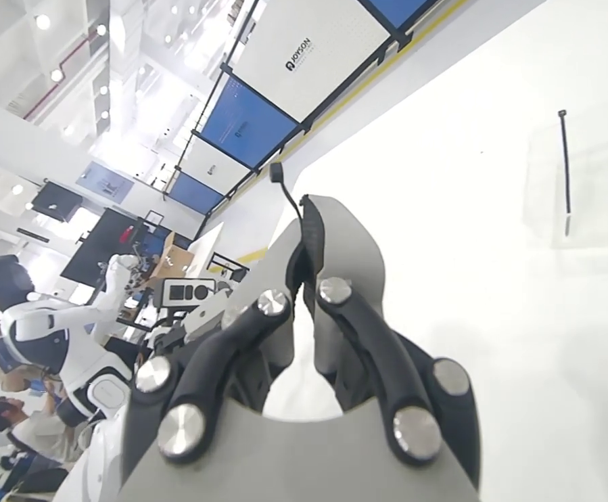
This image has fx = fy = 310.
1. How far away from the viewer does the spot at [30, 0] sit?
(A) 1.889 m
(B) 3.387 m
B
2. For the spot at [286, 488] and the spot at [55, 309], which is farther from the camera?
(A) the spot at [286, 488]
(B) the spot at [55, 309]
B
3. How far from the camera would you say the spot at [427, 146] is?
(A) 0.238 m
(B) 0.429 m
B
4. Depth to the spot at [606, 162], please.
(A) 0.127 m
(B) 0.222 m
B
